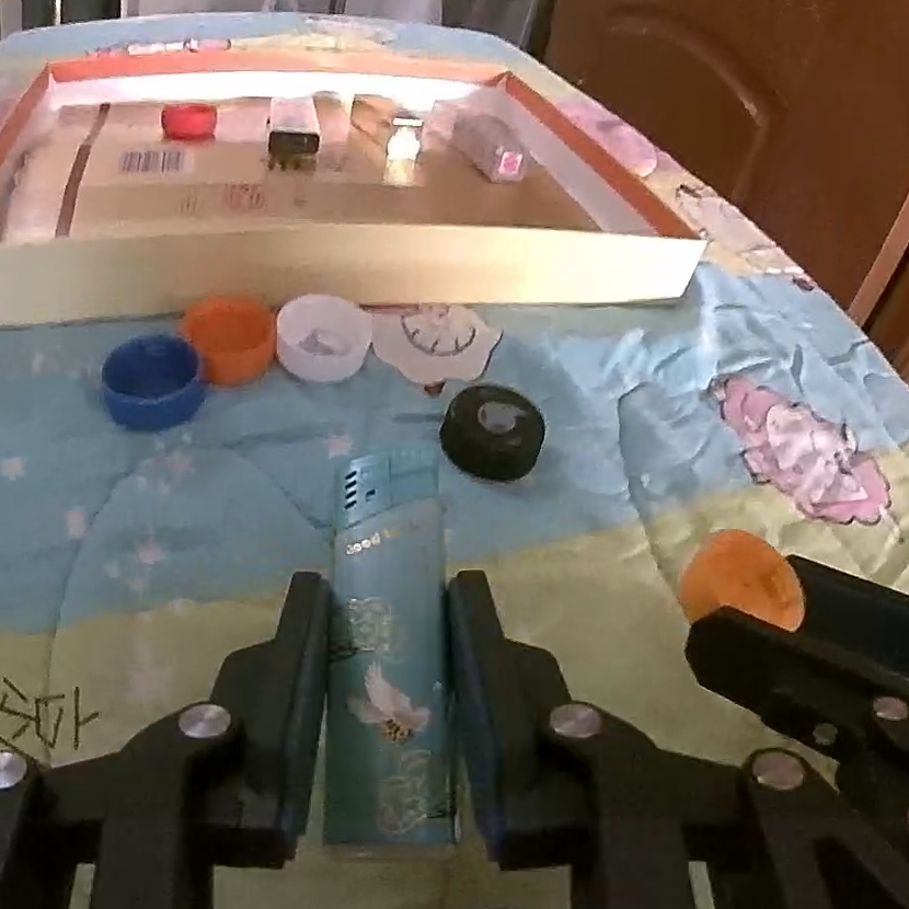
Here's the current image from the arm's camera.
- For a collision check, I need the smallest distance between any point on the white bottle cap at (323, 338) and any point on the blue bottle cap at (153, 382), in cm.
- 2.4 cm.
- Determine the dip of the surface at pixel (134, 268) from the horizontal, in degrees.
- 89°.
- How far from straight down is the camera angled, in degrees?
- 44°.
